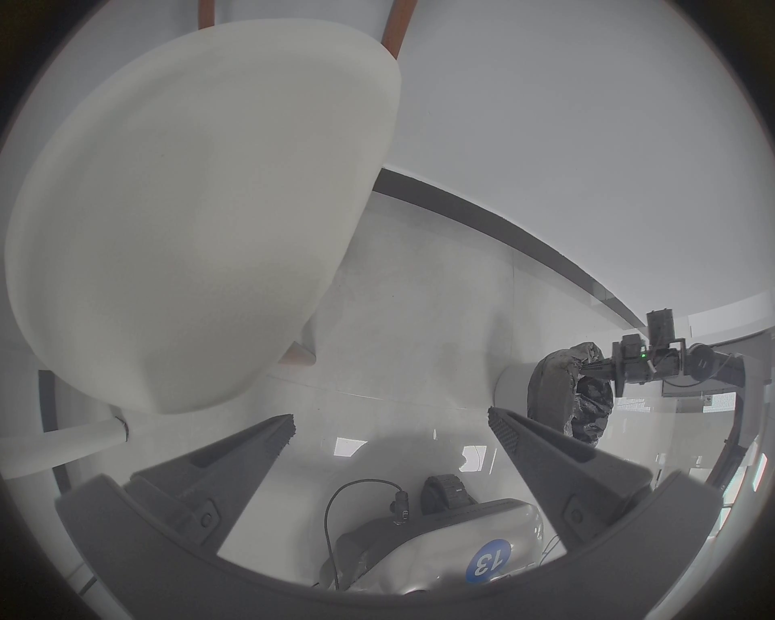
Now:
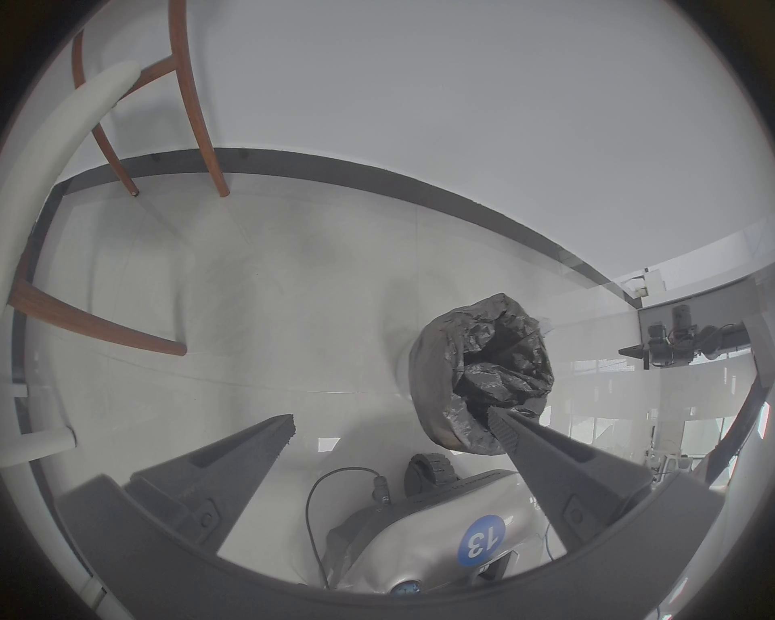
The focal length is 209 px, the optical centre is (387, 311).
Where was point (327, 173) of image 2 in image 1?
[450, 210]
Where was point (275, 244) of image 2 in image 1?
[408, 269]
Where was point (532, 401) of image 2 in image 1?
[599, 420]
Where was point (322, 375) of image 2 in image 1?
[441, 392]
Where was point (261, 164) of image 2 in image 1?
[393, 188]
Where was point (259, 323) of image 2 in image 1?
[393, 342]
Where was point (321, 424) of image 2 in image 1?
[434, 433]
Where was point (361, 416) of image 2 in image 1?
[464, 428]
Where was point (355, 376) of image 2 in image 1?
[465, 394]
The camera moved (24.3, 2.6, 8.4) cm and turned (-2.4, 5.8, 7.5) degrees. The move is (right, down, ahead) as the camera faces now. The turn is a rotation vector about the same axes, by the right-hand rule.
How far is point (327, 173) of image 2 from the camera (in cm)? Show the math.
Same point in image 1: (450, 210)
Lens distortion: too large to triangulate
Depth by eye ≈ 47.4 cm
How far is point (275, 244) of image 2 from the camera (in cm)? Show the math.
Same point in image 1: (408, 269)
Lens distortion: too large to triangulate
Depth by eye ≈ 43.7 cm
